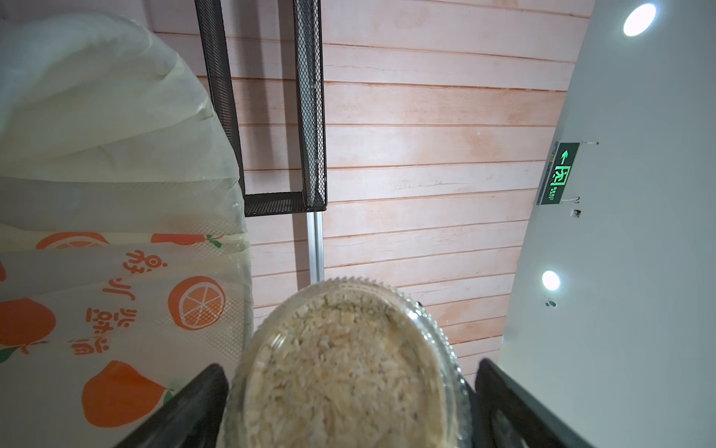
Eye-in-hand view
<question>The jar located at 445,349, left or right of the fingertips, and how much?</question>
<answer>3.0 cm right</answer>
